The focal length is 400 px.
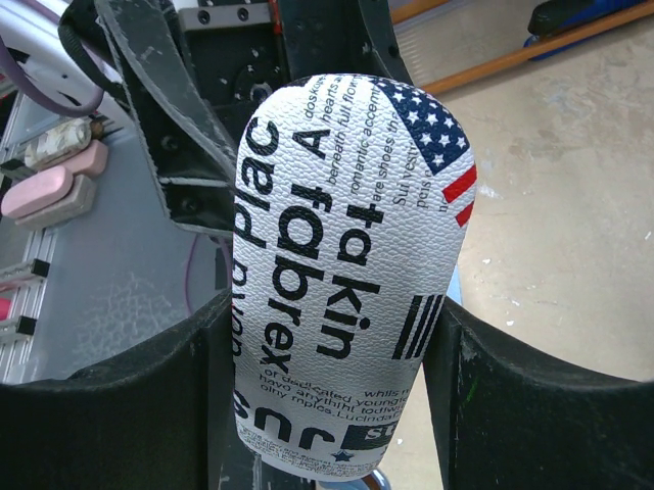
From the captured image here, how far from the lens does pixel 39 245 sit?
73.6cm

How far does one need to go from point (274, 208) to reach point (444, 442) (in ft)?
0.260

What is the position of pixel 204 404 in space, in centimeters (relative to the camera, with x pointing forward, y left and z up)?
(9.8, 3.2, -3.8)

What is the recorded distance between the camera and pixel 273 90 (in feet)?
0.718

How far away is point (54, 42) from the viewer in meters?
0.329

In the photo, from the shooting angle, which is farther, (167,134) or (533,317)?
(533,317)

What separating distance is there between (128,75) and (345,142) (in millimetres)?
128

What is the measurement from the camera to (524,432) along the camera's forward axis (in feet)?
0.209

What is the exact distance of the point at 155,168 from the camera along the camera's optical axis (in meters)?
0.184

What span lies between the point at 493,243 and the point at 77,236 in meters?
0.694

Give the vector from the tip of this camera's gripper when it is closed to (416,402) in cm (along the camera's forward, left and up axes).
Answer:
(26.8, -8.7, -14.3)

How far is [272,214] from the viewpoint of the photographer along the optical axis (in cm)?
9.9

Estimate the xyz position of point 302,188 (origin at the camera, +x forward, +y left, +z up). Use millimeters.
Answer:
(94, 7, 14)

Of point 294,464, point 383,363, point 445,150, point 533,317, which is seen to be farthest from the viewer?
point 533,317

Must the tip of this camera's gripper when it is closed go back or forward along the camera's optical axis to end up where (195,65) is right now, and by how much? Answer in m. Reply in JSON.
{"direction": "forward", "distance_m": 0.046}

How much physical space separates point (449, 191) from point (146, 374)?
7.2 centimetres

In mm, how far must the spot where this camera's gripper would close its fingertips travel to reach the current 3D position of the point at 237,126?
109

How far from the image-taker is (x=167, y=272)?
601mm

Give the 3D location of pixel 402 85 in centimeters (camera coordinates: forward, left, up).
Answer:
(9.2, -1.6, 3.8)

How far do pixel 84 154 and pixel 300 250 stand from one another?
2.517 ft

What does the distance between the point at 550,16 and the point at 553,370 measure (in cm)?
53.2

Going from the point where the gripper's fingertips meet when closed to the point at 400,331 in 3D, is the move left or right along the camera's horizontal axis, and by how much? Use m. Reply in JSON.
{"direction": "right", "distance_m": 0.019}

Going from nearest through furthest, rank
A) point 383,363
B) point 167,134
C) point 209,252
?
point 383,363, point 167,134, point 209,252

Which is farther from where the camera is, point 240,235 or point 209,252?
point 209,252

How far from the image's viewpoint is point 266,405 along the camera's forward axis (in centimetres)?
13.4

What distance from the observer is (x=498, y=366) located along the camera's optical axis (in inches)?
2.94
